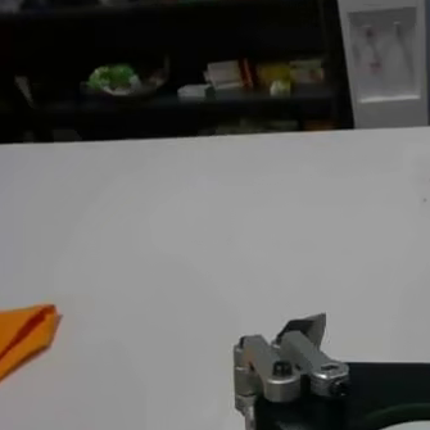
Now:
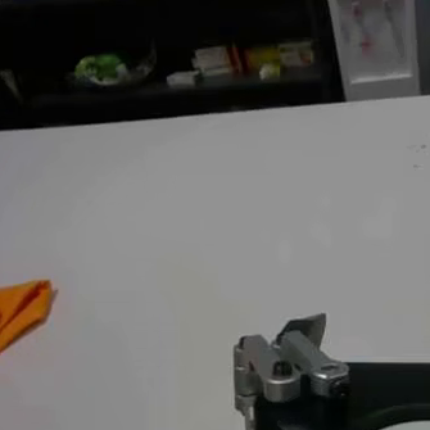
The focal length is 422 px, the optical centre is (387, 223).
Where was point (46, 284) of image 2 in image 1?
[51, 309]
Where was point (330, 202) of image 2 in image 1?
[338, 233]
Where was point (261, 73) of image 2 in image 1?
[271, 89]
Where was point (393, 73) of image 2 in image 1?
[401, 94]
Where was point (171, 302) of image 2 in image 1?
[175, 332]
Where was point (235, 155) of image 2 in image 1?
[244, 180]
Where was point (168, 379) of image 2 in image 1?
[170, 416]
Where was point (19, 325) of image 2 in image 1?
[22, 352]
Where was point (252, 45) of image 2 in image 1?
[263, 61]
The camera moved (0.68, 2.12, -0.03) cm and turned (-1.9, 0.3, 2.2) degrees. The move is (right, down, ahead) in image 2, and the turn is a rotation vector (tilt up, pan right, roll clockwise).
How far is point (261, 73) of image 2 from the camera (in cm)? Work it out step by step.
In image 1: (271, 89)
Lens distortion: small
With the camera's turn undone = (271, 89) rotated by (1.9, -0.3, -2.2) degrees = (262, 78)
Shift in y = 78 − 73 = 5 px, too small to triangulate
Depth ≈ 174.2 cm
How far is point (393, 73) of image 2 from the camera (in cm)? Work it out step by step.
In image 1: (401, 94)
Lens distortion: small
With the camera's turn undone = (401, 94) rotated by (1.9, -0.3, -2.2) degrees = (394, 78)
Shift in y = 78 − 73 = 5 px, too small to triangulate
Depth ≈ 163.1 cm
